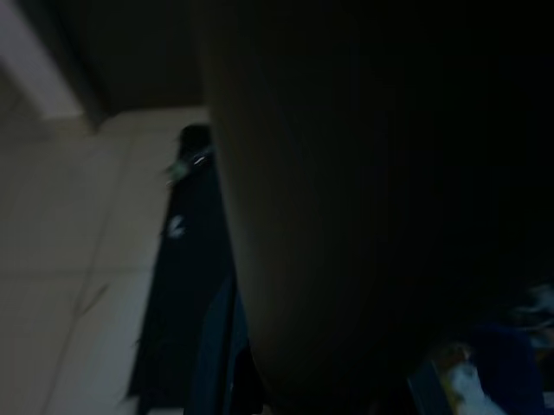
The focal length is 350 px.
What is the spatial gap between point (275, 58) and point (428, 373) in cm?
6.2

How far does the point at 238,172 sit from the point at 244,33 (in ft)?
0.056

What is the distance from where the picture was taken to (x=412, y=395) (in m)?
0.062

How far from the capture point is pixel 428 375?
0.212 feet

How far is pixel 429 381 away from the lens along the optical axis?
0.210 ft

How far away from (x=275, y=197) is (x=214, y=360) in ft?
0.129

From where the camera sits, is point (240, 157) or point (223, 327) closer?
point (240, 157)

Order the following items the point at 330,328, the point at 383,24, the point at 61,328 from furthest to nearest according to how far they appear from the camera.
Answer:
the point at 61,328, the point at 330,328, the point at 383,24

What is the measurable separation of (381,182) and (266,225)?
1.7 cm

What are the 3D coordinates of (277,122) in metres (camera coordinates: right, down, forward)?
(0.000, -0.010, 0.040)

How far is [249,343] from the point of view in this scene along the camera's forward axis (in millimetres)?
68

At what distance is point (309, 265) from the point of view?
48 mm

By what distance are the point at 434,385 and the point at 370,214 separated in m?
0.043

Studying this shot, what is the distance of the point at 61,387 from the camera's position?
77.8 centimetres

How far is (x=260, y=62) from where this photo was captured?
0.125 ft

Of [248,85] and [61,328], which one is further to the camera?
[61,328]

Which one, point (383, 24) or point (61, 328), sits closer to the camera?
point (383, 24)

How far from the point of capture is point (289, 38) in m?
0.036

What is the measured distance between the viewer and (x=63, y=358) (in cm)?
81.1

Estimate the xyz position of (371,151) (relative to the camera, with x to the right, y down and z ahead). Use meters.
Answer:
(0.010, -0.006, 0.039)

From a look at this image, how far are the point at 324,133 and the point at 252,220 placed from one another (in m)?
0.017

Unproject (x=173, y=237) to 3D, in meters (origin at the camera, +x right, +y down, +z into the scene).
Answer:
(-0.289, 0.081, 0.955)

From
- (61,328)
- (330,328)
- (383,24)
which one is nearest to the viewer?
(383,24)
